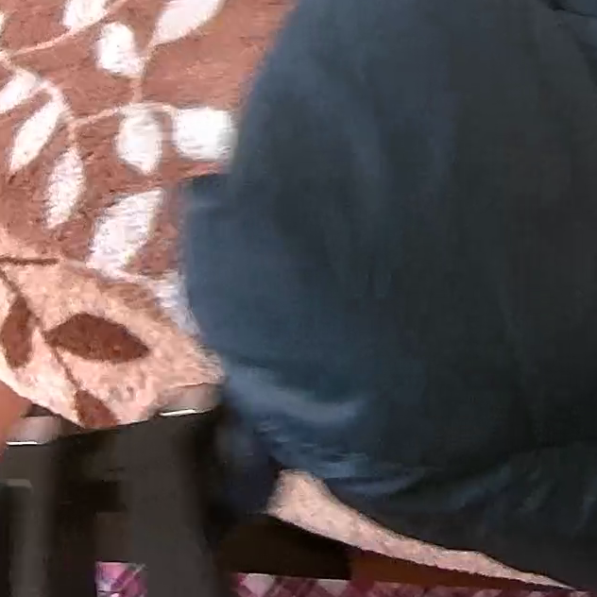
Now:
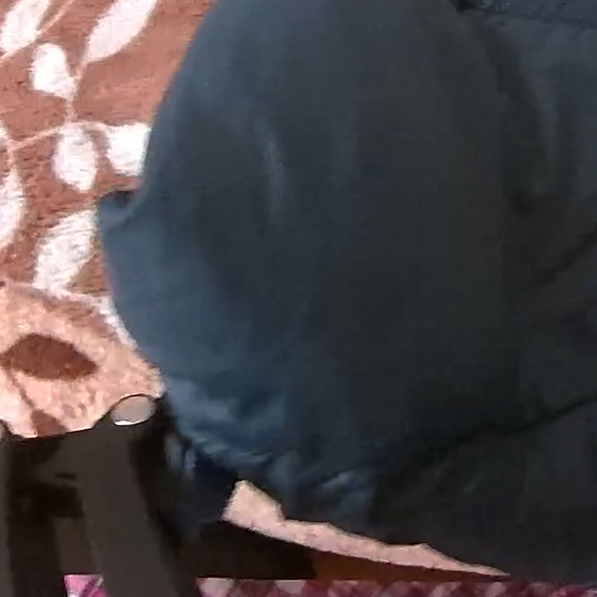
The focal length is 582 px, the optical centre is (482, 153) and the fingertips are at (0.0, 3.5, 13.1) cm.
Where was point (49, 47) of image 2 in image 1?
[116, 27]
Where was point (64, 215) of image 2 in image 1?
[124, 196]
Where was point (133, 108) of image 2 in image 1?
[202, 91]
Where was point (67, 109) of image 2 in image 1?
[133, 89]
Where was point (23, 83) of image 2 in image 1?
[87, 61]
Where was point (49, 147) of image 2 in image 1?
[112, 127]
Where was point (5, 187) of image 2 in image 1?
[63, 164]
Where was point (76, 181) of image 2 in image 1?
[139, 162]
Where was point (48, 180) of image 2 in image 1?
[109, 160]
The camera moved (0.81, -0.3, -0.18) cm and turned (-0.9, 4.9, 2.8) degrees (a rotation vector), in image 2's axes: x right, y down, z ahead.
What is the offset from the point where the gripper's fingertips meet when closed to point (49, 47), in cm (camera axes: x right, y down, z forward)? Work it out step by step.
In image 1: (116, 27)
Lens distortion: too large to triangulate
Depth ~ 15.9 cm
Right of the camera ~ -15.1 cm
Down from the camera ~ -3.7 cm
From the fingertips = (right, down, depth) - fingertips = (-15.1, -3.7, 15.9) - (0.0, 3.5, 13.1) = (-15.1, -7.2, 2.8) cm
Would closing now pinch that exact spot? no
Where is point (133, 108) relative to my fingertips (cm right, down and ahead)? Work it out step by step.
In image 1: (202, 91)
Lens distortion: too large to triangulate
Depth ~ 16.6 cm
Right of the camera ~ -11.5 cm
Down from the camera ~ -1.5 cm
From the fingertips = (right, down, depth) - fingertips = (-11.5, -1.5, 16.6) - (0.0, 3.5, 13.1) = (-11.5, -5.0, 3.5) cm
Would closing now pinch that exact spot? no
